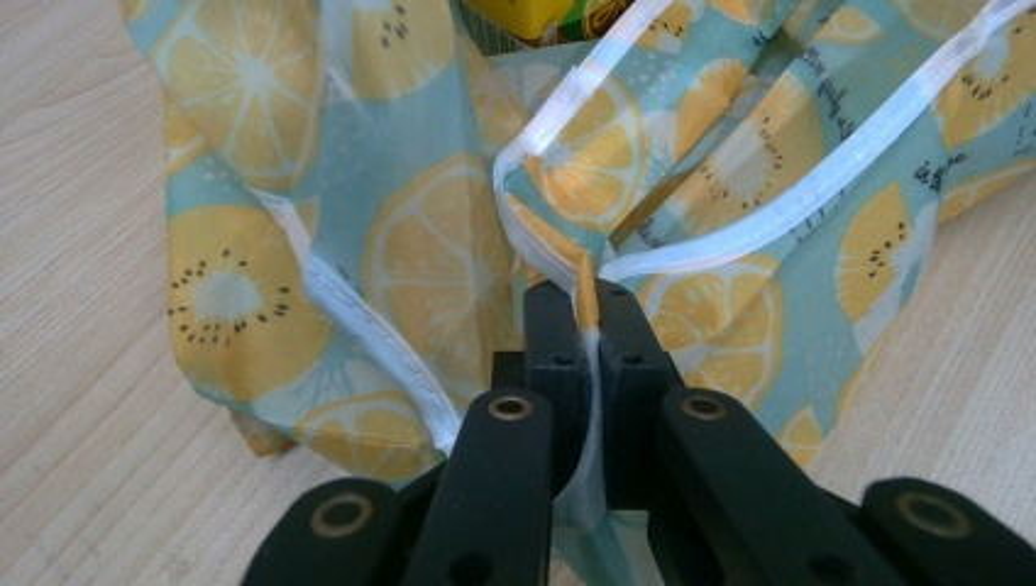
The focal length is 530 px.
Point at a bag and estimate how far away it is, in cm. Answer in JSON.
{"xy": [748, 152], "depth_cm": 14.7}
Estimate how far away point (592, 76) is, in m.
0.147
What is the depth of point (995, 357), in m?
0.154
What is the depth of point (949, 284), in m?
0.162
